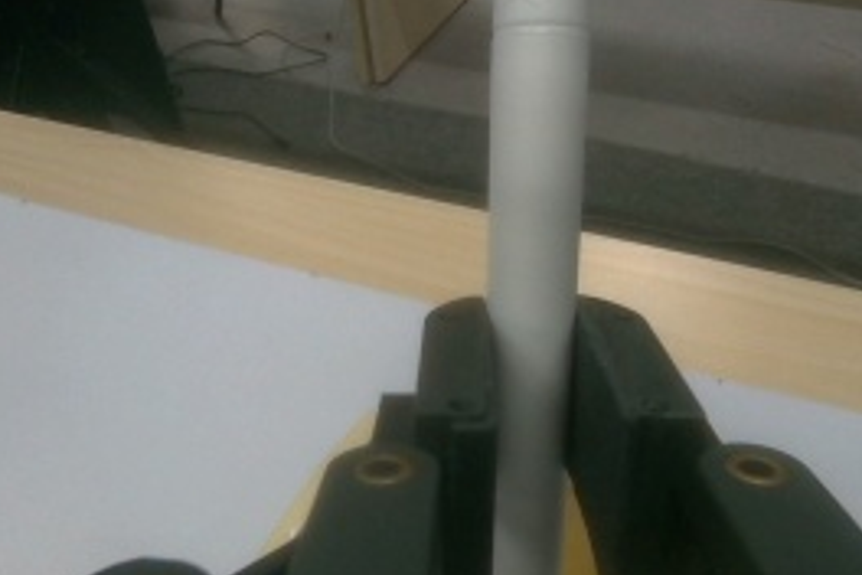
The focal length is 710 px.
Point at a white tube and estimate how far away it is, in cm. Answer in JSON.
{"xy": [533, 341], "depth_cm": 9.1}
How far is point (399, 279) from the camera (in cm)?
38.5
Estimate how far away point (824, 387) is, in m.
0.328
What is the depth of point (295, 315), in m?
0.343
